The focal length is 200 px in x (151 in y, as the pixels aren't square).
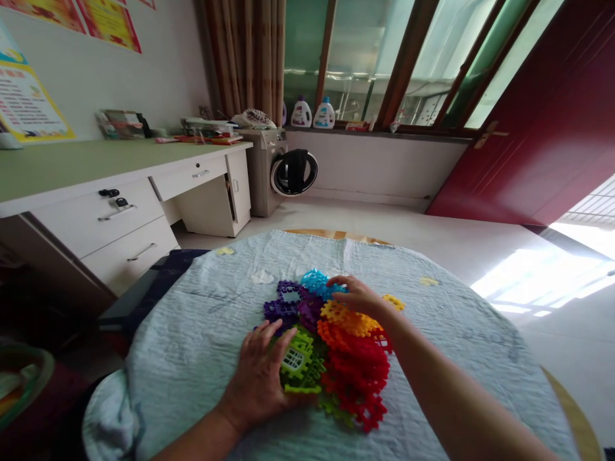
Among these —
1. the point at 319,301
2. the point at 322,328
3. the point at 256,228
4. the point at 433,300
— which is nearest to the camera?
the point at 322,328

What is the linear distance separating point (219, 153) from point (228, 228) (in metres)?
0.671

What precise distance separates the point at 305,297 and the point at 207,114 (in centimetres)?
206.9

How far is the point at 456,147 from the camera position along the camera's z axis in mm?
1922

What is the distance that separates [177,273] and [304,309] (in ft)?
1.194

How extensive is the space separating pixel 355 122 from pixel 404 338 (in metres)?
2.160

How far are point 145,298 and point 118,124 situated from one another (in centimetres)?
114.3

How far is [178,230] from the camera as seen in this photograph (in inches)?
60.11

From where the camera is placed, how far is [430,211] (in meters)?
2.205

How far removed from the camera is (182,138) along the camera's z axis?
3.443 feet

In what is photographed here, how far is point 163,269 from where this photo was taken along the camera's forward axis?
1.815 feet

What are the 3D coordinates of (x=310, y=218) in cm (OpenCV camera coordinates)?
(2.4, -14.8, 188.8)

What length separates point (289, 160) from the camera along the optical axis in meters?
1.577

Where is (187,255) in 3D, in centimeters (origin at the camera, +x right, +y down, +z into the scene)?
(-36.3, 10.0, 60.6)

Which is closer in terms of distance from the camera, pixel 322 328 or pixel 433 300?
pixel 322 328

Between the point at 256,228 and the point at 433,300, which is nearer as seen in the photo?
the point at 433,300

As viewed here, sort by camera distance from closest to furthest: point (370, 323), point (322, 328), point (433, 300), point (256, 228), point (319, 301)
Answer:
1. point (322, 328)
2. point (370, 323)
3. point (319, 301)
4. point (433, 300)
5. point (256, 228)

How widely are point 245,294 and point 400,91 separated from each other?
87.80 inches

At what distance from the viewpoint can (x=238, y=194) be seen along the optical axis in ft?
4.117

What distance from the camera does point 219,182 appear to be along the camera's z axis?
3.718 ft

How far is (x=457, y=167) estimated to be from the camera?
1852mm

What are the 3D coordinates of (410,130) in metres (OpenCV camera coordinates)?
(0.921, -1.197, 1.858)
